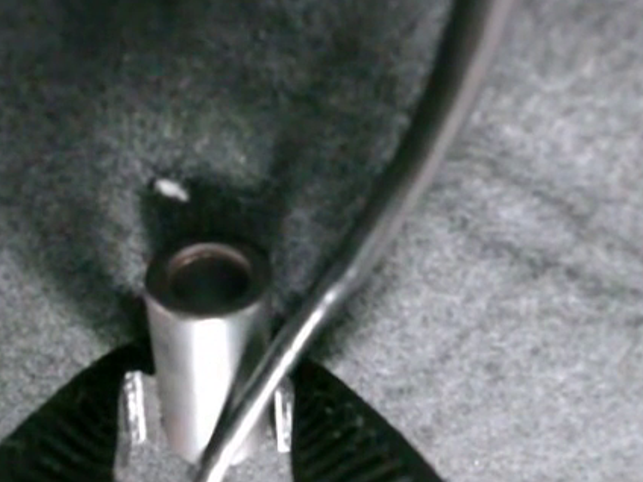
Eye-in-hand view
estimated width of the silver sleeve (mm) ... 18
the silver sleeve major axis length (mm) ... 33
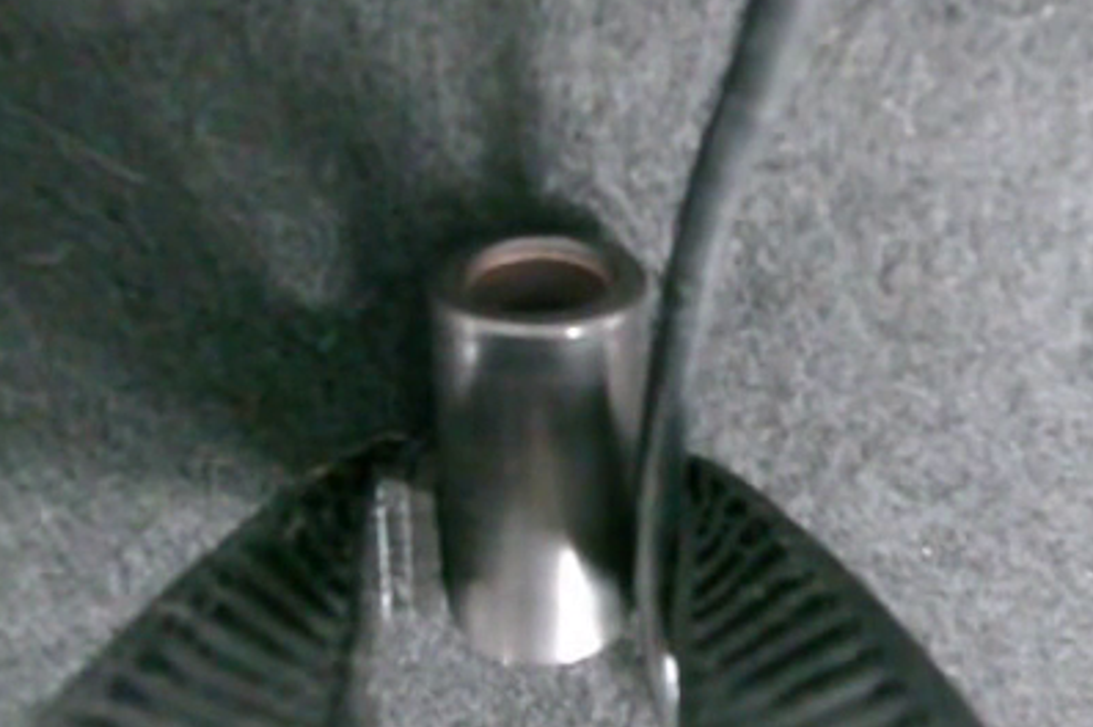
estimated width of the dark metal sleeve (mm) ... 19
the dark metal sleeve major axis length (mm) ... 44
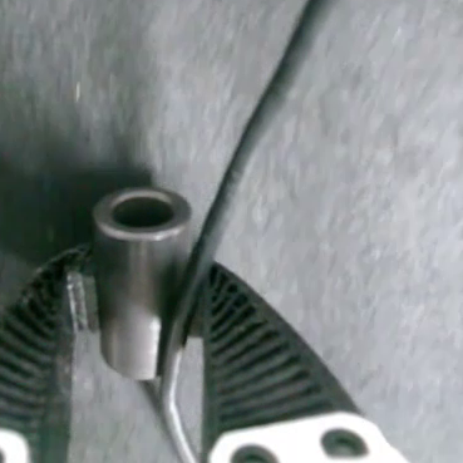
estimated width of the sleeve (mm) ... 16
the sleeve major axis length (mm) ... 41
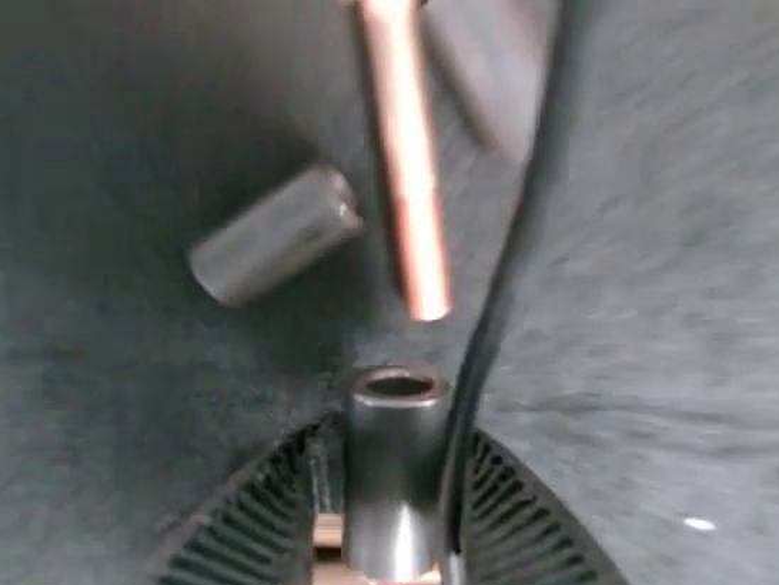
estimated width of the loose sleeve @ x=274, y=236 (mm) ... 19
